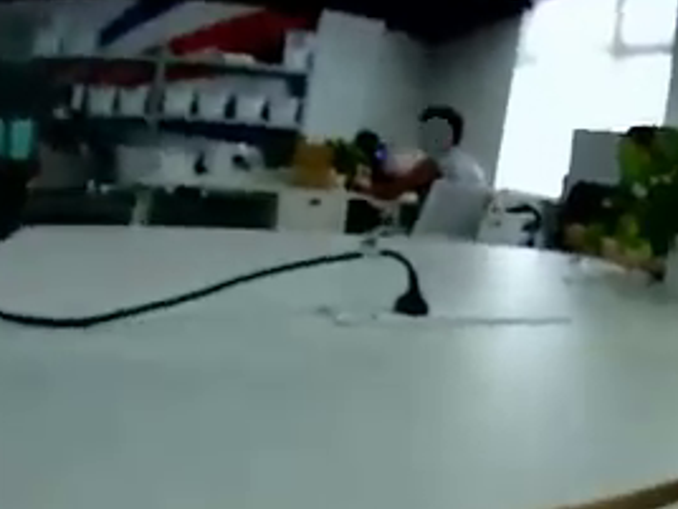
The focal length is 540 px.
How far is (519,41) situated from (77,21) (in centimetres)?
395.5

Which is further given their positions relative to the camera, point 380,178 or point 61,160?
point 61,160

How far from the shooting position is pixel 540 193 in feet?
12.24

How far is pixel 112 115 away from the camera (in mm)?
4301

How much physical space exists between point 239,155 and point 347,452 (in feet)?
9.46

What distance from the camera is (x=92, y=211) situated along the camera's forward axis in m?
3.51

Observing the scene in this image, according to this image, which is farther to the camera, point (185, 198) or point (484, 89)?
point (484, 89)

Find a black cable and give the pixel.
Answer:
(112, 320)

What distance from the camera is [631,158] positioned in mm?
988

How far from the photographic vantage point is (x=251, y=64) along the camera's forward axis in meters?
4.65

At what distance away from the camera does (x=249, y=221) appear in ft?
11.05

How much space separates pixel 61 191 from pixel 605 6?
427.6 cm

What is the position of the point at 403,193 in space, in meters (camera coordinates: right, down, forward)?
(0.362, -0.350, 3.025)

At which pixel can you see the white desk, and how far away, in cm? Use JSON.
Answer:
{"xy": [94, 469], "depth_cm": 21.5}

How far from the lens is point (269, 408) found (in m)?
0.30

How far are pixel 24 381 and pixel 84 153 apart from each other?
14.871 feet

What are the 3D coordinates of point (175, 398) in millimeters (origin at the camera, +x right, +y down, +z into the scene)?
(-101, 81, 300)

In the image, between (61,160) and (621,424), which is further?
(61,160)

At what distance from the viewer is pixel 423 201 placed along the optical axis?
288.6 centimetres
